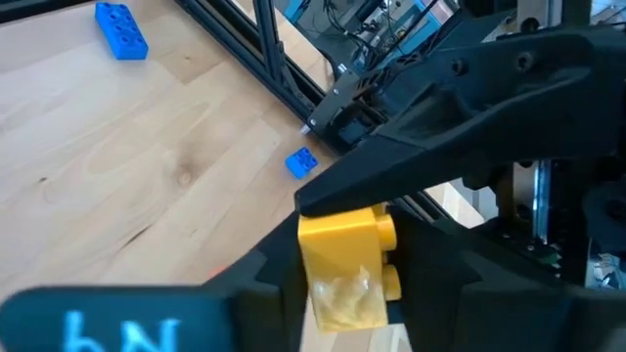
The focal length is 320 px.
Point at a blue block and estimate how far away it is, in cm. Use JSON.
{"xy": [113, 16], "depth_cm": 35.9}
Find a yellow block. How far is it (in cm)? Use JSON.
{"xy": [346, 239], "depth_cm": 8.2}
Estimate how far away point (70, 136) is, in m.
0.295
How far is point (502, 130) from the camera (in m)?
0.087
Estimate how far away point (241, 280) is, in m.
0.063
